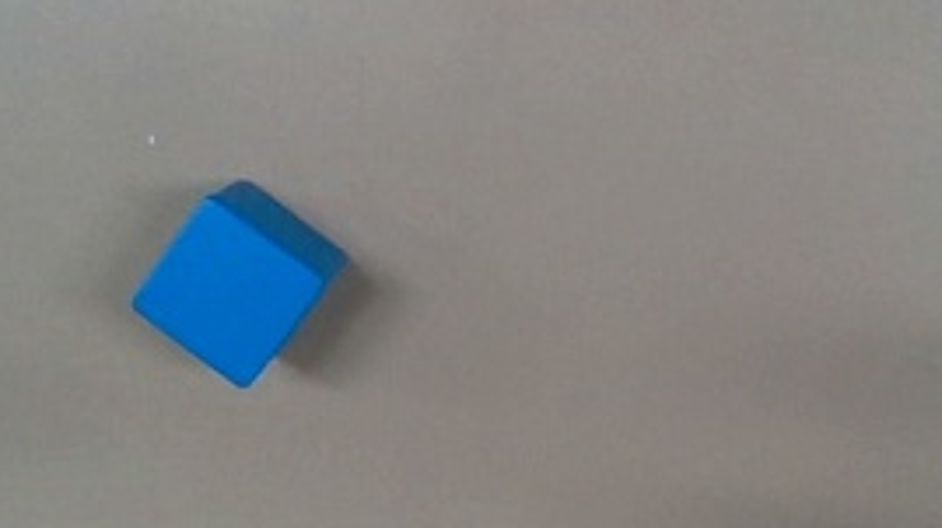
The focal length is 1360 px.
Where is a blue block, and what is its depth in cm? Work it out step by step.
Pixel: (239, 291)
Opposite edges: (185, 351), (290, 212)
Span in the image = √((290 - 185)² + (351 - 212)²) = 174 px
True span ≈ 6.1 cm
Distance from the camera = focal length · true span / span in the image = 1360 · 6.1 / 174 = 47.7 cm
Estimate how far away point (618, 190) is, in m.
0.499
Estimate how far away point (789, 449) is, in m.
0.514
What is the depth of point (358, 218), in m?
0.503
